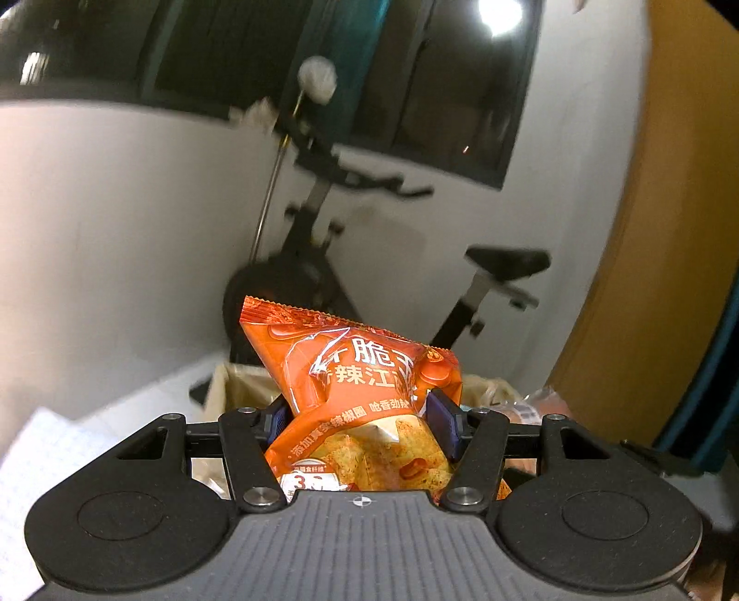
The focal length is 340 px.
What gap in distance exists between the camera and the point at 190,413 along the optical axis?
3.603 ft

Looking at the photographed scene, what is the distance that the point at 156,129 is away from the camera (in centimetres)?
78.2

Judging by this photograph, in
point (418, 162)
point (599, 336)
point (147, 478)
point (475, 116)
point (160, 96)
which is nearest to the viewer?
point (147, 478)

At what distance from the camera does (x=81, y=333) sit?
768 millimetres

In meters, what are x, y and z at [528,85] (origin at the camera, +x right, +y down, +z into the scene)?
(0.566, -0.783, 0.922)

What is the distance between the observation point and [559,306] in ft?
3.388

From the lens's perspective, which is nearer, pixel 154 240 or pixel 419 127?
pixel 154 240

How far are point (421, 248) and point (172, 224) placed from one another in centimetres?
87.4

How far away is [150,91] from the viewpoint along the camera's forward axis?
2.560 ft

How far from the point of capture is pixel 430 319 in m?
1.250

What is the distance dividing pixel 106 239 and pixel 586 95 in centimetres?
160.3

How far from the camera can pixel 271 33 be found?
1.103m

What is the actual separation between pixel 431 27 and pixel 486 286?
1.165 meters

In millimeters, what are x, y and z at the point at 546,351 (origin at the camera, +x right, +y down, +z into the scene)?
(621, 148, 1077)

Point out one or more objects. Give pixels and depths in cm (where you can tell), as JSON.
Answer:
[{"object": "cardboard box", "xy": [231, 389]}, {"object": "orange chip bag", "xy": [356, 389]}, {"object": "checked cloth", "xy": [28, 458]}, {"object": "orange-brown panel", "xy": [647, 231], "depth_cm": 45.6}]

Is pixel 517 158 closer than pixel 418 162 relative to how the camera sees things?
Yes

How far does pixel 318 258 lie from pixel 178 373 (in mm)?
760

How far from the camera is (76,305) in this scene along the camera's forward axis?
2.399ft
